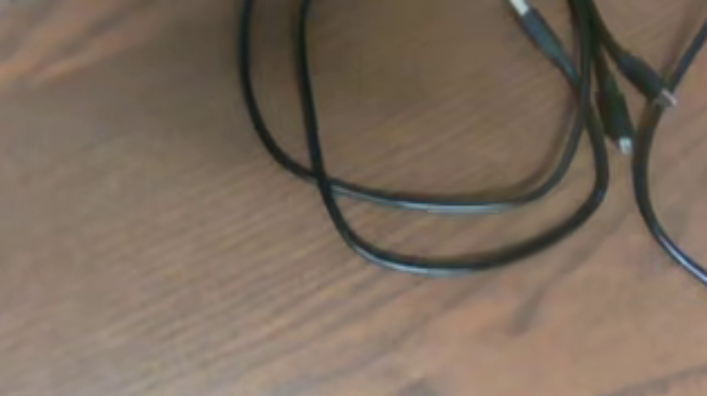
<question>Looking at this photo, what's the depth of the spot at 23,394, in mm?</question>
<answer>about 279 millimetres</answer>
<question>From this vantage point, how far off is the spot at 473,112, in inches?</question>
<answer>about 13.0 inches</answer>
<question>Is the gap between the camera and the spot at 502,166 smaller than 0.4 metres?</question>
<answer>yes</answer>
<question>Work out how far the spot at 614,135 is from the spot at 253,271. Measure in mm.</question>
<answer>about 168 millimetres</answer>
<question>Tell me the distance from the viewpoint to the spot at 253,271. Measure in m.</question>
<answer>about 0.302 metres</answer>
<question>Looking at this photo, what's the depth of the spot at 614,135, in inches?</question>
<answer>about 13.1 inches</answer>
